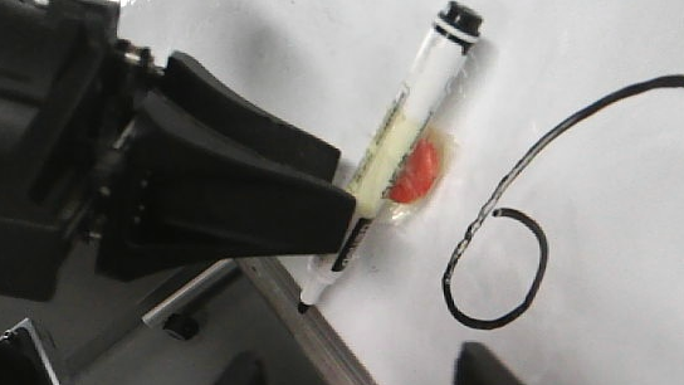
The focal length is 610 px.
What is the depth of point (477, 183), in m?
0.224
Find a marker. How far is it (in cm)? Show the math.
Position in the image: (452, 34)
Opposite edges: (368, 151), (401, 169)
Apparent size = sqrt((401 - 368)^2 + (169 - 151)^2) = 38 px
Real size: about 1.4 cm
Distance = focal length * real size / apparent size = 610 * 1.4 / 38 = 22.5 cm
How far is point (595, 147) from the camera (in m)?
0.193
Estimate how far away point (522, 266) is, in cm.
21.0
